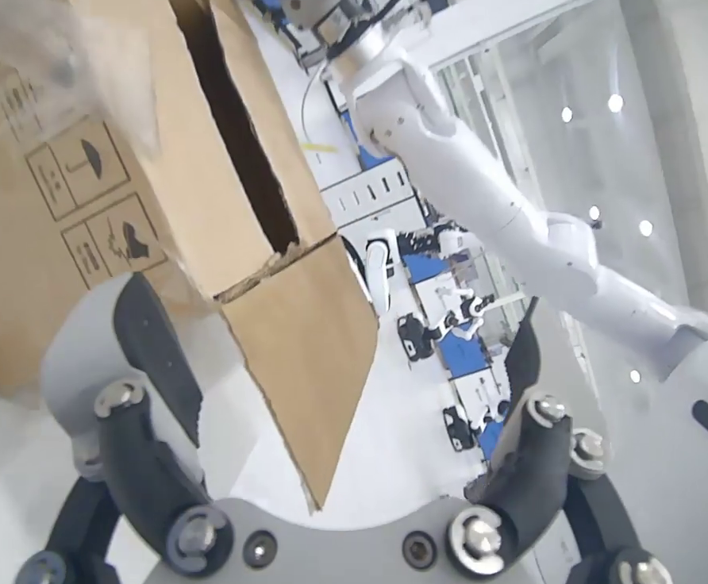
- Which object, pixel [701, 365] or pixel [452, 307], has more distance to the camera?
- Pixel [452, 307] lies farther out.
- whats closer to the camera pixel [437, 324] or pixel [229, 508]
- Pixel [229, 508] is in front.
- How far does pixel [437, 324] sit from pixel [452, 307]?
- Around 1.1 ft.
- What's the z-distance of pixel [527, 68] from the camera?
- The camera is 19.6 ft from pixel [527, 68].
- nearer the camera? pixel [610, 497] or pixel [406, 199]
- Pixel [610, 497], it seems.
